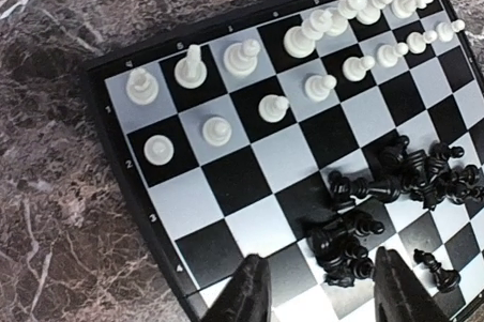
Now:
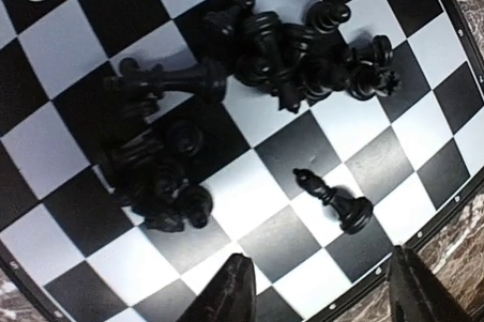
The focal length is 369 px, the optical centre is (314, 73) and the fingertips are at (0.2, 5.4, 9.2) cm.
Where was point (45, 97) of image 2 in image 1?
[269, 191]
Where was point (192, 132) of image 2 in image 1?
[368, 221]
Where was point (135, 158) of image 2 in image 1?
[330, 236]
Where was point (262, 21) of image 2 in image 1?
[418, 156]
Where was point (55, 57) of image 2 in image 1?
[280, 163]
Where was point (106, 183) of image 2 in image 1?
[306, 253]
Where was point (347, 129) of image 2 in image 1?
[447, 223]
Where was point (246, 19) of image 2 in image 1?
[406, 152]
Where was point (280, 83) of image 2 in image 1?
[426, 193]
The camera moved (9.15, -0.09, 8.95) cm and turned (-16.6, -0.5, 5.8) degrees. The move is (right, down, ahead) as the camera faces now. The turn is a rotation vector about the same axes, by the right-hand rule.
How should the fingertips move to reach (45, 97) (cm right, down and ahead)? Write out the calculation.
Same point in image 1: (269, 191)
Lens distortion: too large to triangulate
Depth by eye: about 12.4 cm
Right of the camera: about -11.1 cm
Down from the camera: about 1.0 cm
From the fingertips = (right, down, depth) - fingertips = (-11.1, 1.0, 12.4) - (0.2, 5.4, 9.2) = (-11.3, -4.4, 3.2) cm
If I closed now, would that point be between the fingertips? no
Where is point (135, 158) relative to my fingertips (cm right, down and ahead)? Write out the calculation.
Same point in image 1: (330, 236)
Lens distortion: too large to triangulate
Depth by eye: about 12.9 cm
Right of the camera: about -6.9 cm
Down from the camera: about 3.3 cm
From the fingertips = (right, down, depth) - fingertips = (-6.9, 3.3, 12.9) - (0.2, 5.4, 9.2) = (-7.1, -2.1, 3.7) cm
If I closed now, would that point be between the fingertips? no
